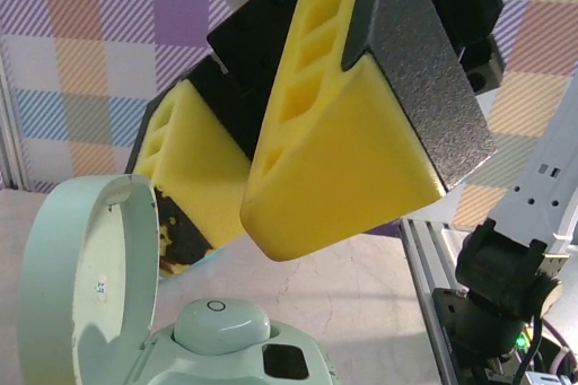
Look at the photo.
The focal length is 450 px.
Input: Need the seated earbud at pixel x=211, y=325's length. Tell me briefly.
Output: That's around 21 mm.
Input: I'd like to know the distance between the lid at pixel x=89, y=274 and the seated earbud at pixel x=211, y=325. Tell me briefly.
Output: About 28 mm.
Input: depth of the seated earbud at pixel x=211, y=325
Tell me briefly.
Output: 96 mm.
